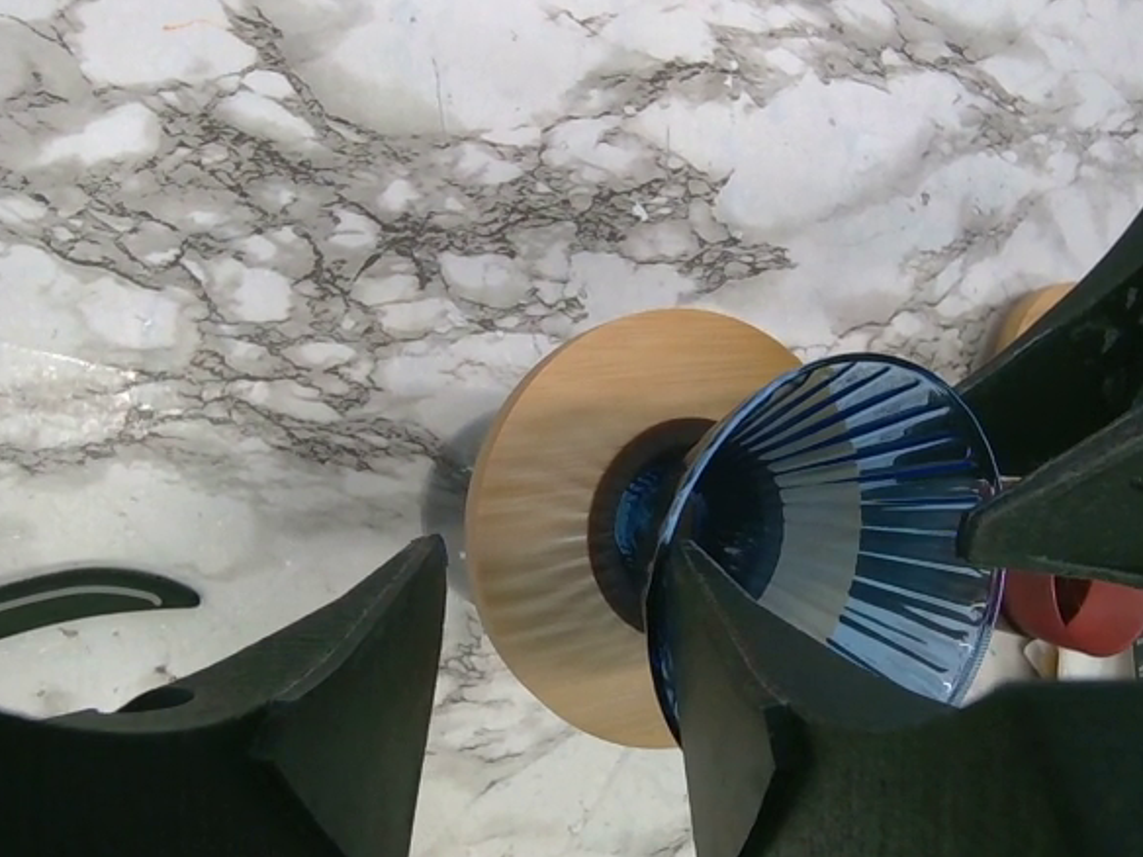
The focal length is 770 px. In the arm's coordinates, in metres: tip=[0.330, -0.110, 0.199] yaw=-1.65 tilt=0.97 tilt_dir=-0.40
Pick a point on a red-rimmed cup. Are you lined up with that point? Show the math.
Red-rimmed cup: pixel (1095, 617)
Going straight down, the gripper lands at: (490, 540)
Error right in the picture ≈ 0.281 m
Error up in the picture ≈ -0.046 m
Picture right, in the arm's axes = (cos(yaw), sin(yaw)) = (cos(-1.65), sin(-1.65)) = (-0.079, -0.997)
Picture up, in the arm's axes = (-sin(yaw), cos(yaw)) = (0.997, -0.079)
Move = error right · picture right + error up · picture up = 0.281 · (-0.079, -0.997) + (-0.046) · (0.997, -0.079) = (-0.068, -0.277) m
New position = tip + move = (0.330, -0.110) + (-0.068, -0.277) = (0.262, -0.387) m
Length of the move = √((-0.068)² + (-0.277)²) = 0.285 m
Lined up (within 0.02 m)? 0.285 ≥ 0.02, so no
